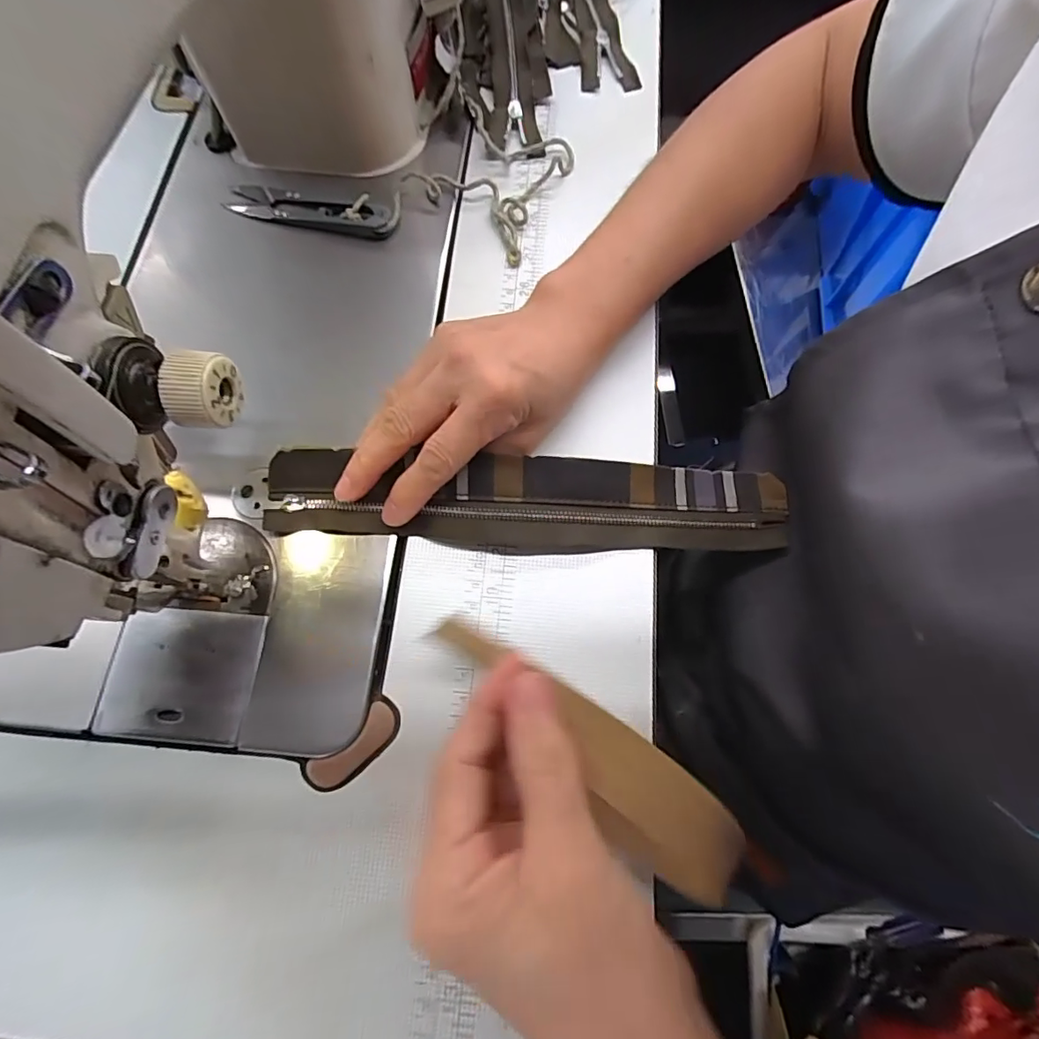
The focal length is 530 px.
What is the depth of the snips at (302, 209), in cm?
31.0
